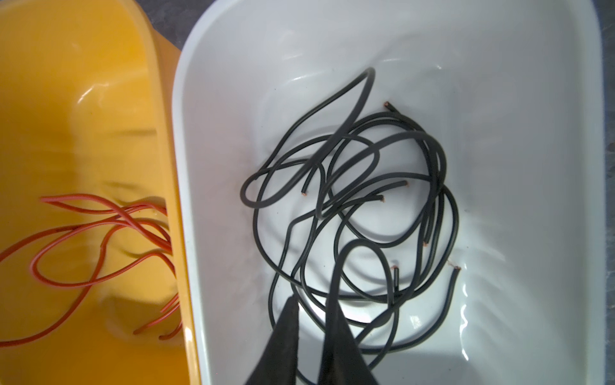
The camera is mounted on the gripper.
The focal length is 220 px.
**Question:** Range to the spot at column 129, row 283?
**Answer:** About 19.3 centimeters.

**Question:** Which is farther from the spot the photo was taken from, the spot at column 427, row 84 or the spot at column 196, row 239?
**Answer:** The spot at column 427, row 84.

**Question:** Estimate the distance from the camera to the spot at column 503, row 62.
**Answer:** About 9.6 centimeters.

